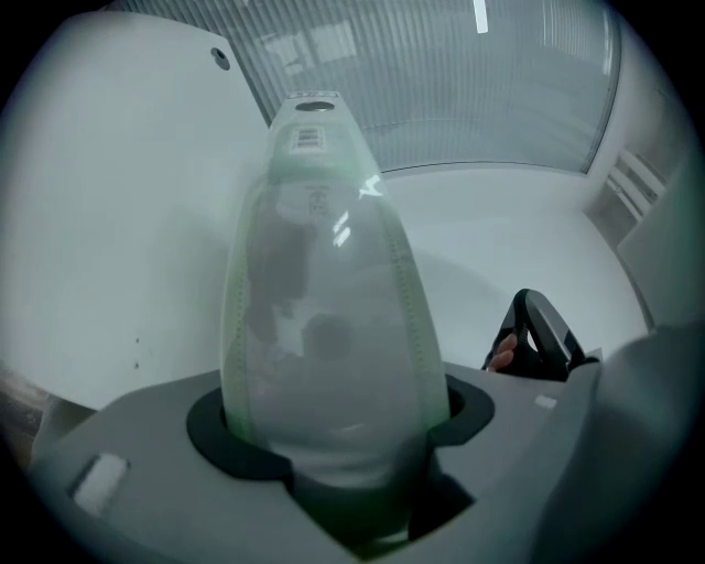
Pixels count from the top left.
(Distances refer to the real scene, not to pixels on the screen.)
Between the point at (487, 257) and the point at (470, 153), the distance is 16 inches.
The z-distance from the camera to the point at (468, 320) is 21 inches.
In this image, the depth of the point at (430, 144) is roughly 17 inches.
